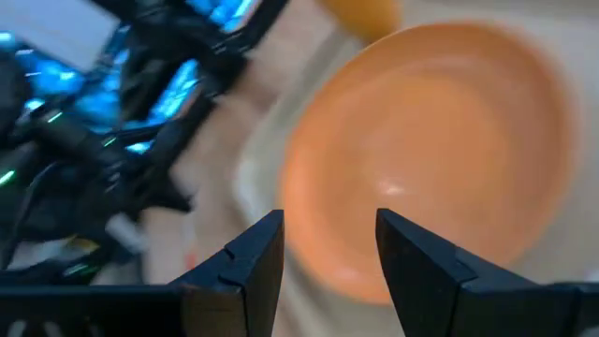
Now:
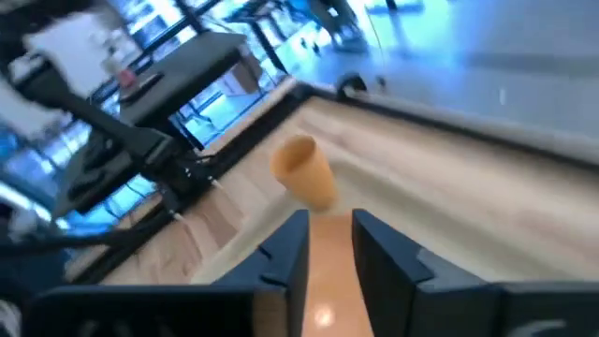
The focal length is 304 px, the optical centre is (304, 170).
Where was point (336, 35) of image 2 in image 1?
out of view
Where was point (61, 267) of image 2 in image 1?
hidden
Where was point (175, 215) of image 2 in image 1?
[216, 98]
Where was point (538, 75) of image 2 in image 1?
out of view
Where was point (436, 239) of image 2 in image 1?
[565, 28]
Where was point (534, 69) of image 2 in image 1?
out of view
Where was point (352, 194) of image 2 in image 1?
[419, 12]
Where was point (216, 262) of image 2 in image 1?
[263, 132]
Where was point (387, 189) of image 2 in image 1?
out of view
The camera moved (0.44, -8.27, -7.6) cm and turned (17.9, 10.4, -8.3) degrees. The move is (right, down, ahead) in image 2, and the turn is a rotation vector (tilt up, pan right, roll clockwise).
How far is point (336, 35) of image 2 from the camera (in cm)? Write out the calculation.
In image 1: out of view, so can't triangulate
Estimated depth ≈ 330.8 cm
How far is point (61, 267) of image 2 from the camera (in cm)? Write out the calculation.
In image 1: hidden, so can't triangulate
Estimated depth ≈ 69.9 cm
